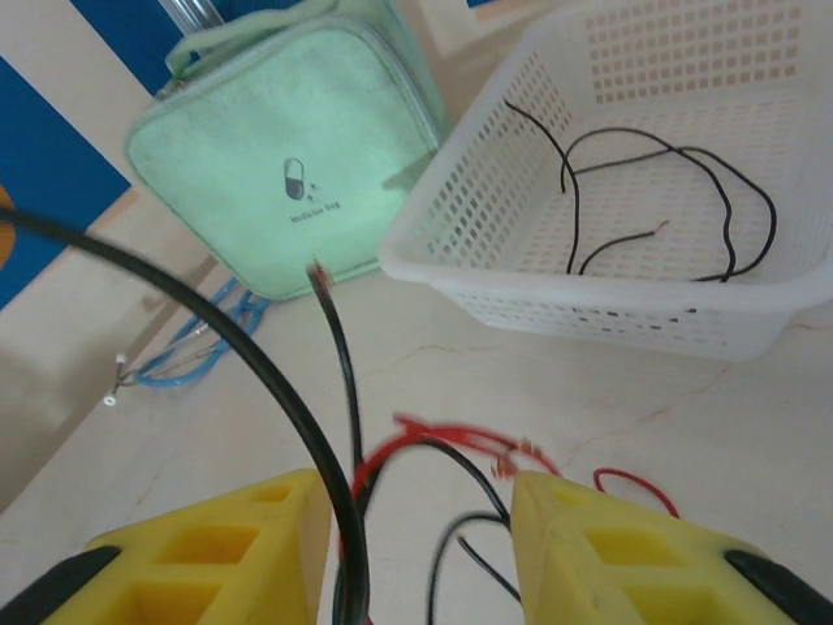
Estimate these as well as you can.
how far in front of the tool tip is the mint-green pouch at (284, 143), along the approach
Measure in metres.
About 0.367 metres.
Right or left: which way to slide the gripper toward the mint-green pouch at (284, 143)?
Left.
